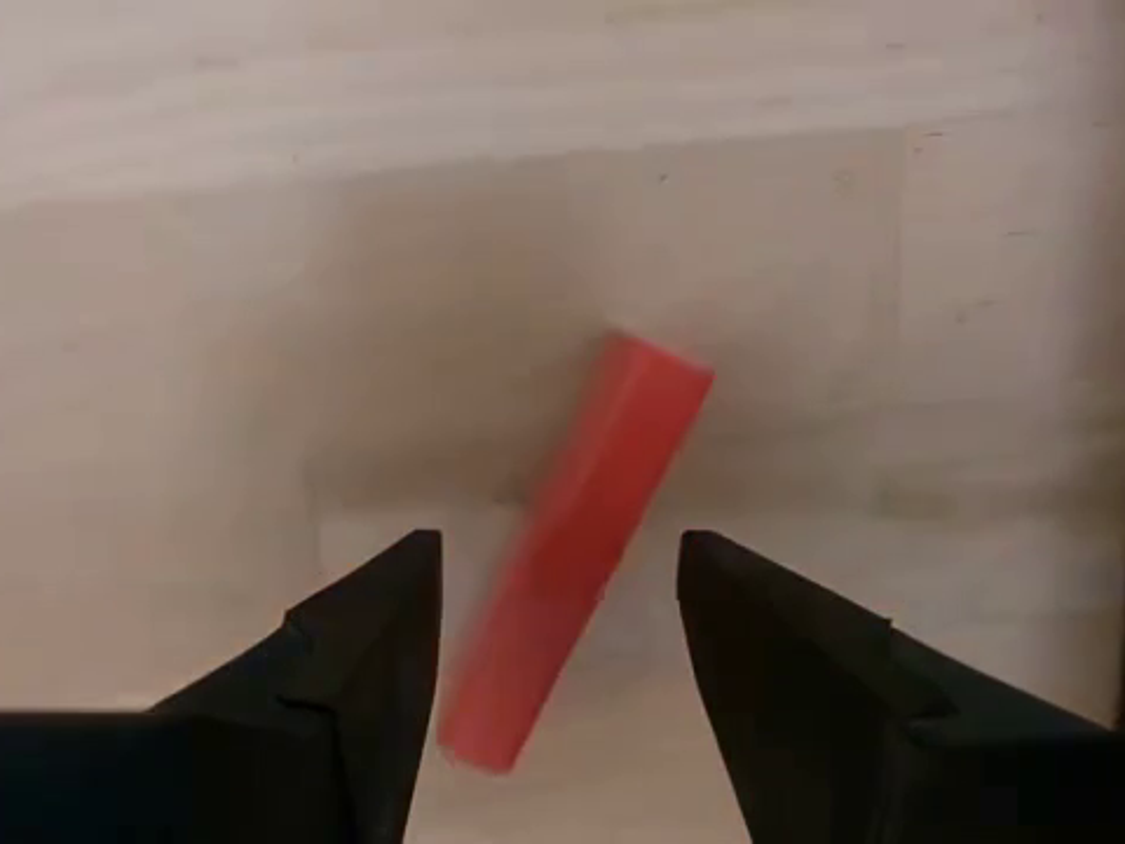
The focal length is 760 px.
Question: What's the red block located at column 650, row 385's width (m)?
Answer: 0.016 m

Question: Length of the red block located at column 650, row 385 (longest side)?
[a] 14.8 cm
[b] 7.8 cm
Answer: b

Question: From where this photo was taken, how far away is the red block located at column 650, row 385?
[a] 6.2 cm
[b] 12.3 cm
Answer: b

